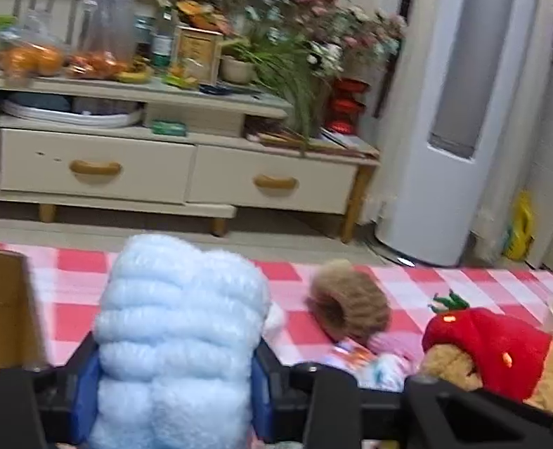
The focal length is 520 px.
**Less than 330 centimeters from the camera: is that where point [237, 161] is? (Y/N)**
Y.

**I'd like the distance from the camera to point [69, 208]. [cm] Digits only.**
150.7

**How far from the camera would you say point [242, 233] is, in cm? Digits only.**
164.8

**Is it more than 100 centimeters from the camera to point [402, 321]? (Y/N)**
N.

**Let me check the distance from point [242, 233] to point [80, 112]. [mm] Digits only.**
621

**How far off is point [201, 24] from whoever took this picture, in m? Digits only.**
1.541

